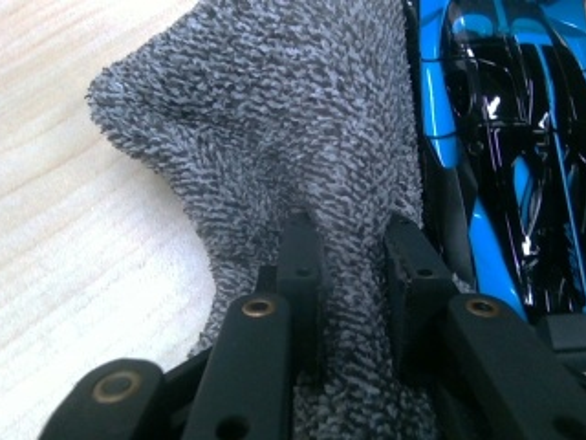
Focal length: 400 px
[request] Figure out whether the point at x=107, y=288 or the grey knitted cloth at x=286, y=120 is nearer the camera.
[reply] the grey knitted cloth at x=286, y=120
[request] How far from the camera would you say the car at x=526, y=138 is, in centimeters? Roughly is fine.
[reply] 10 cm
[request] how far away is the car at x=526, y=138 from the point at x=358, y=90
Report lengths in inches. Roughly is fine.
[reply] 2 in
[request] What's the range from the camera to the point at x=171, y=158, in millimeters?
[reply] 92 mm
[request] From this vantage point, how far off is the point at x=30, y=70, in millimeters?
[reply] 129 mm
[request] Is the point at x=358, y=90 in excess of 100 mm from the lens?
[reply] nope
